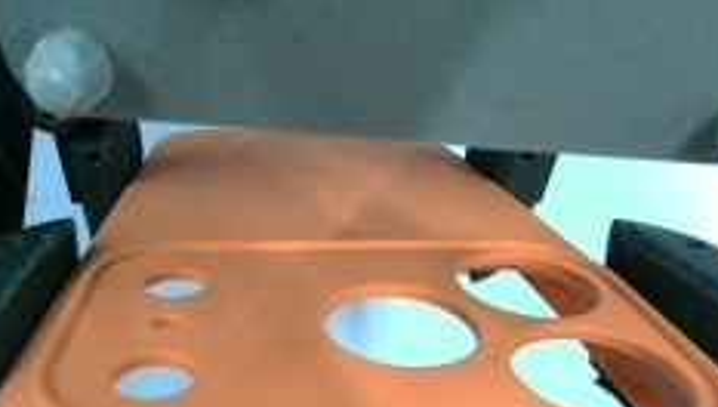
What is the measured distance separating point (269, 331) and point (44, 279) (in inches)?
1.10

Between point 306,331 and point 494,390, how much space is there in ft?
0.062

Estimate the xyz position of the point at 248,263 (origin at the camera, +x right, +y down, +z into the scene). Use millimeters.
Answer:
(-14, 7, 81)

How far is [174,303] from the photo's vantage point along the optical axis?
7.2 cm

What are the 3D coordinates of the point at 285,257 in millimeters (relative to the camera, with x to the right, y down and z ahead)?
(-9, 7, 83)

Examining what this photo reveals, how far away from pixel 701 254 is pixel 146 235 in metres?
0.071

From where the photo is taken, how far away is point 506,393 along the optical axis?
0.063m

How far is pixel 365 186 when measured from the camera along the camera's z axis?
0.111 meters

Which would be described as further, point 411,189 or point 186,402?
point 411,189

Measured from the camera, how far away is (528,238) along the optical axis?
0.091m

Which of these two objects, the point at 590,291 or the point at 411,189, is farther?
the point at 411,189

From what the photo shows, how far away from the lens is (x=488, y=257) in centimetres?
8.6

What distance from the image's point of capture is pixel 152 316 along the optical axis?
0.226 feet

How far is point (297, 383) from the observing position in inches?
2.39

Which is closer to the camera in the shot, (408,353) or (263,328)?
(263,328)

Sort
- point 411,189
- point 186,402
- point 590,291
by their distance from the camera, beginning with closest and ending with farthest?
point 186,402 → point 590,291 → point 411,189

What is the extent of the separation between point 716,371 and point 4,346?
0.071m

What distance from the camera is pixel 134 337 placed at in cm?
6.5

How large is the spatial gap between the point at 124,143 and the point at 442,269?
0.248ft

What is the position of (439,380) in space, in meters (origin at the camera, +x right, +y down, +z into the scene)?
(0.007, 0.017, 0.064)

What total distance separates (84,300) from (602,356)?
0.190ft

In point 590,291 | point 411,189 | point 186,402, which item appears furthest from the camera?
point 411,189

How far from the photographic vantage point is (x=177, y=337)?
2.58 inches
